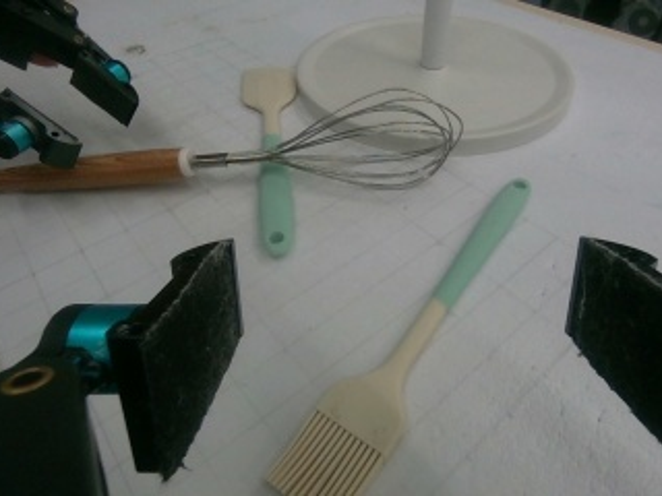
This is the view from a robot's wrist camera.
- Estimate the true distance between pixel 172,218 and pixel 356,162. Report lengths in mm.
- 112 mm.
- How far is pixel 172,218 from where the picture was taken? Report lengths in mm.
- 252 mm.
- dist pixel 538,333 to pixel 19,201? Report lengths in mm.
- 289 mm.
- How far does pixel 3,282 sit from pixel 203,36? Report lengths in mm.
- 297 mm.
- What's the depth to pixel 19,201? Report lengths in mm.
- 271 mm.
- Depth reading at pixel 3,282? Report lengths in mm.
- 228 mm.
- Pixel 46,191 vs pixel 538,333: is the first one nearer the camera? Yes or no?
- No.
